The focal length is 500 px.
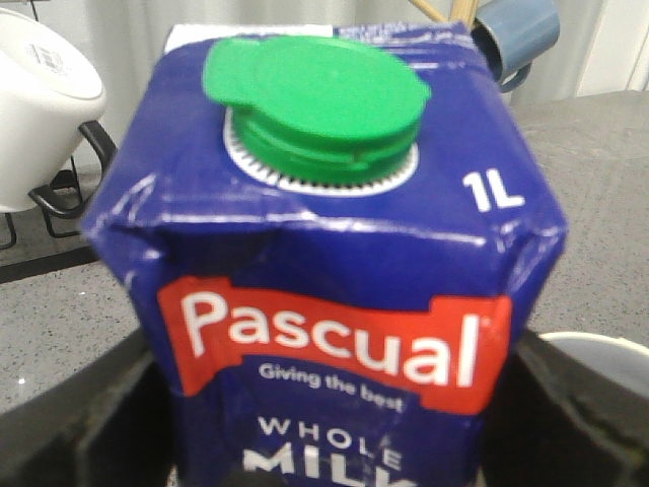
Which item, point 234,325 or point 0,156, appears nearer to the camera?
point 234,325

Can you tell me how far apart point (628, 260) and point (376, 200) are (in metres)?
0.435

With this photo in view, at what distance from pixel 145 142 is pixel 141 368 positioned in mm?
37

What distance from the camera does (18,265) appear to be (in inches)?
12.83

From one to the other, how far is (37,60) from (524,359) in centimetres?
28.2

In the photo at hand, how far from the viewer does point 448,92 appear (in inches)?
3.05

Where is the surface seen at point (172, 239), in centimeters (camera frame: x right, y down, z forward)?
(-1.8, 0.2, 6.1)

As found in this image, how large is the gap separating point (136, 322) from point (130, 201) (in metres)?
0.257

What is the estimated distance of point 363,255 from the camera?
0.060 meters

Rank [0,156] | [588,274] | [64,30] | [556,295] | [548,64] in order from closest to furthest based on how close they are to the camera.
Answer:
[0,156] < [556,295] < [588,274] < [64,30] < [548,64]

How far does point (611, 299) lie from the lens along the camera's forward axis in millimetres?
368

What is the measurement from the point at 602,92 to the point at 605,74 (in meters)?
0.037

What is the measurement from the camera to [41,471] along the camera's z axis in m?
0.052

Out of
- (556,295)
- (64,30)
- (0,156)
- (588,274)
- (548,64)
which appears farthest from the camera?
(548,64)

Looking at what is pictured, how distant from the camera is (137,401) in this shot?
73 millimetres

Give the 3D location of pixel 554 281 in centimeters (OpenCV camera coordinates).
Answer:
(17.2, 4.4, 37.9)

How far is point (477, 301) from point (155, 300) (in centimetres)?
4.1

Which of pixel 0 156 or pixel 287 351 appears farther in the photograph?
pixel 0 156

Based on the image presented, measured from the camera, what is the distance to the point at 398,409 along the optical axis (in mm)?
75

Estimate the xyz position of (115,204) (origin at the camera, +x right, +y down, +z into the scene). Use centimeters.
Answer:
(-2.6, -0.2, 6.1)

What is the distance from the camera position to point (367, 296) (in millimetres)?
63

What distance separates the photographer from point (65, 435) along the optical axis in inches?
2.40

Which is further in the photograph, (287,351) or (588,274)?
(588,274)
